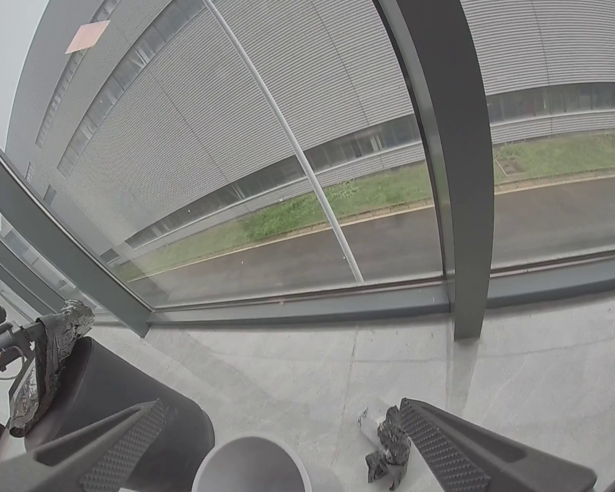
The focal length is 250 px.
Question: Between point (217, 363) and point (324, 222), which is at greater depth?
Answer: point (217, 363)

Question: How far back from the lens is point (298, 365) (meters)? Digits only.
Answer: 0.682

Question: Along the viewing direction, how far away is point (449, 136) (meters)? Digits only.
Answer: 0.286

